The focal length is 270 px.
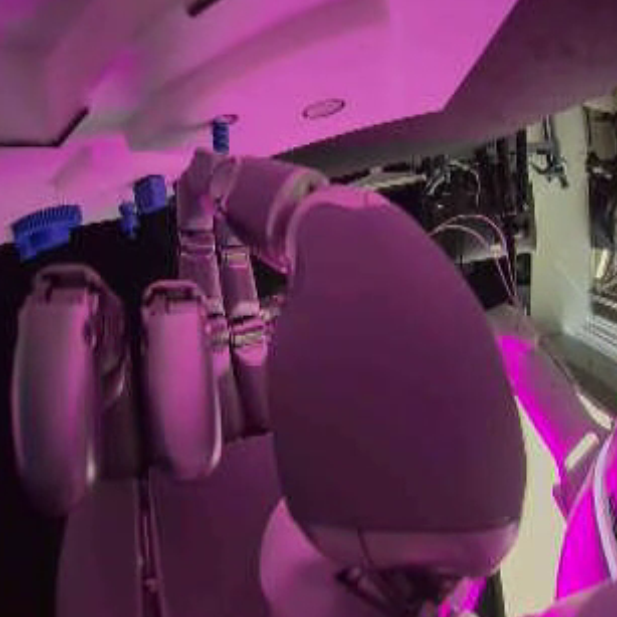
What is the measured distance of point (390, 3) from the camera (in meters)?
0.06

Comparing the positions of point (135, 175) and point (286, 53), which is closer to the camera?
point (286, 53)

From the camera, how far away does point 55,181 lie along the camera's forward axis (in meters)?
0.10

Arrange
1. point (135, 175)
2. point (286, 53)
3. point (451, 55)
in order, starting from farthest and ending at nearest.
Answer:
point (135, 175), point (451, 55), point (286, 53)

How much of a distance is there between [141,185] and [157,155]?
0.03 meters

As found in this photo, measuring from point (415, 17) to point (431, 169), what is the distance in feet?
4.48

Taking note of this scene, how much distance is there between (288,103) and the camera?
4.14 inches

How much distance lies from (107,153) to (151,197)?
48 millimetres

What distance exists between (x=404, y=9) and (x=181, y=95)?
78mm

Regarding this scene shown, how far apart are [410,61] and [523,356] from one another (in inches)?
19.16

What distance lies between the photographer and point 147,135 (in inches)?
3.61

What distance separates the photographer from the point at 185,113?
0.08 meters

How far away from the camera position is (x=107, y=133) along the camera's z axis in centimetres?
8.0

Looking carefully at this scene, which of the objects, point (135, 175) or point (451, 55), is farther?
point (135, 175)

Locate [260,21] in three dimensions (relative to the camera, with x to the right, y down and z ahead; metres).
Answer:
(-0.012, -0.062, 0.055)

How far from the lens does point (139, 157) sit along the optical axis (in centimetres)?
11.2

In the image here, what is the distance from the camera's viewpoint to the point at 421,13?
0.206 feet

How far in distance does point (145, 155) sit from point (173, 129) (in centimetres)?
3.2

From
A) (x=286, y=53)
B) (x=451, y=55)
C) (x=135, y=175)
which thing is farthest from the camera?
(x=135, y=175)

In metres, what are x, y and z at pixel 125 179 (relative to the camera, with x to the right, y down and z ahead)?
(-0.110, -0.060, 0.131)

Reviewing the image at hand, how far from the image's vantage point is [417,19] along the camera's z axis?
6.6 centimetres

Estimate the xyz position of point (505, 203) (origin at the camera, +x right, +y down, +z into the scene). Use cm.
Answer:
(44.2, -17.3, 49.5)
